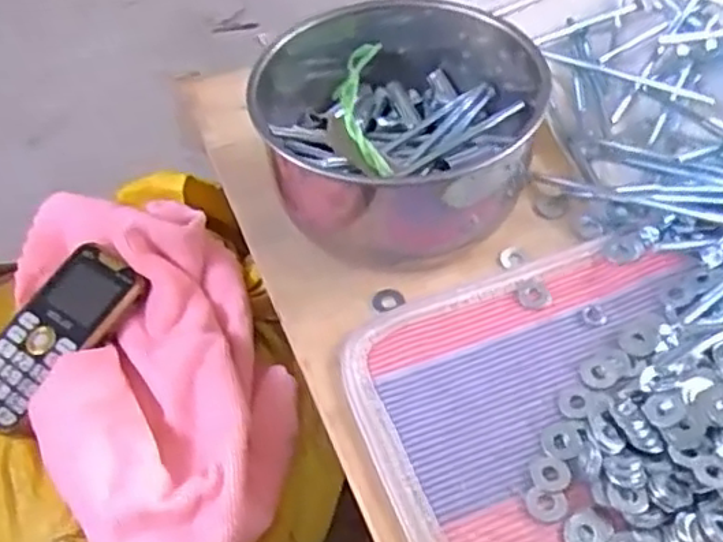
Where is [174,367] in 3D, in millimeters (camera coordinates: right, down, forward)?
(-114, 59, 476)

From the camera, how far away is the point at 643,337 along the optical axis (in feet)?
1.373

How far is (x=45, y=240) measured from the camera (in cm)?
51.2

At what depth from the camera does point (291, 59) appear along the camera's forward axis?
53.2 centimetres

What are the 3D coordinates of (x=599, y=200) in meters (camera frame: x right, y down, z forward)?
(0.148, -0.044, 0.491)

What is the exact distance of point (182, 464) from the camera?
18.56 inches

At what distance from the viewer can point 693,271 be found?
44.1 cm

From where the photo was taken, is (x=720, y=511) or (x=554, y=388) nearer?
(x=720, y=511)

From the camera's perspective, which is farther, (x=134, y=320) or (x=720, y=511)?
(x=134, y=320)

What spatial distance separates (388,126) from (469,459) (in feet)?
0.732

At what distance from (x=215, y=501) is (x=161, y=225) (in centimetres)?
16.7

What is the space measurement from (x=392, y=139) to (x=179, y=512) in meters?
0.250

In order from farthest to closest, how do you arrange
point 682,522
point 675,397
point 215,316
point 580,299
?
1. point 215,316
2. point 580,299
3. point 675,397
4. point 682,522

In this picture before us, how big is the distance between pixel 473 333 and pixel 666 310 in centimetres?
10.5

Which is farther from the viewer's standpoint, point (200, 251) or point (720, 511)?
point (200, 251)

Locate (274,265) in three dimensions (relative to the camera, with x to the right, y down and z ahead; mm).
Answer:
(-53, -3, 476)

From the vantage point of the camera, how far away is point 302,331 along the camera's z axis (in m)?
0.443

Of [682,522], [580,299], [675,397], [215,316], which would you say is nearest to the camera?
[682,522]

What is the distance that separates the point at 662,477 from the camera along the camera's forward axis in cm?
36.4

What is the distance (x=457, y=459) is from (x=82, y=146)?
1.092 m

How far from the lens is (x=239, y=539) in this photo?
1.378 ft

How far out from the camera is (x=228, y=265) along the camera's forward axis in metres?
0.504

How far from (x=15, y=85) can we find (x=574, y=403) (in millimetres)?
1230
